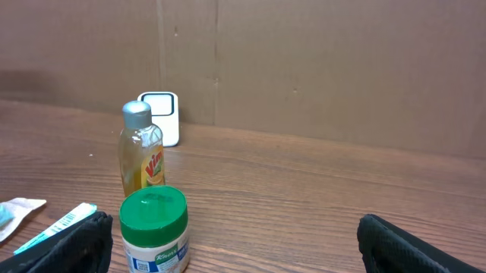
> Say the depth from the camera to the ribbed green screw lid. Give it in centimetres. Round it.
25
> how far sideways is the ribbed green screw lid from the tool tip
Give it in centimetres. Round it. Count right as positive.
-9
